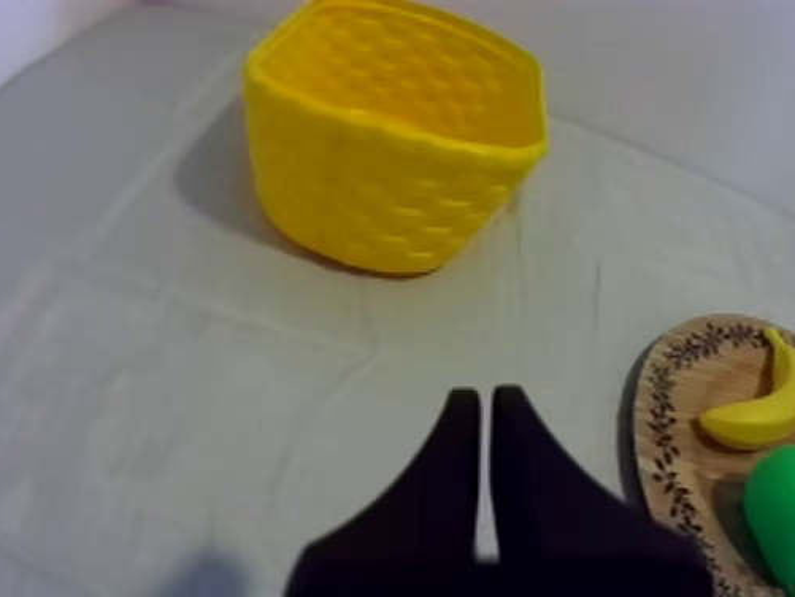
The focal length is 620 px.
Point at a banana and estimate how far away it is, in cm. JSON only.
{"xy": [749, 423], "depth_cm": 37.9}
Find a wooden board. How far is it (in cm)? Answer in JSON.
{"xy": [705, 364], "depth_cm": 44.0}
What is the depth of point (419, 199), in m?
0.35
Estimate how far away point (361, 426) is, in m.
0.33
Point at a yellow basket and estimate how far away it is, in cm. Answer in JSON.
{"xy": [394, 94], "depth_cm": 52.0}
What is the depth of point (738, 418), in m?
0.38
